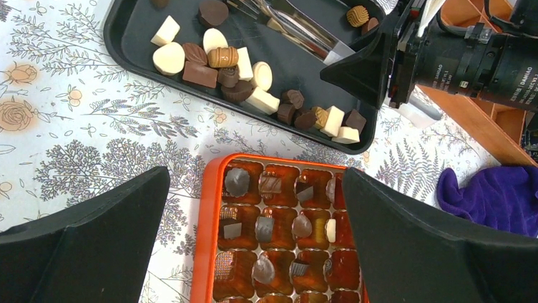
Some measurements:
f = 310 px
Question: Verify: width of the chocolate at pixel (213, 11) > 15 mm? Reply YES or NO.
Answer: YES

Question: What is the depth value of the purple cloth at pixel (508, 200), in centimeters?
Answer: 51.5 cm

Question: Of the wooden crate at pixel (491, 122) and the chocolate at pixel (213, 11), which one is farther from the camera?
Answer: the wooden crate

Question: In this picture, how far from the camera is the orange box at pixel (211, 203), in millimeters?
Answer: 287 mm

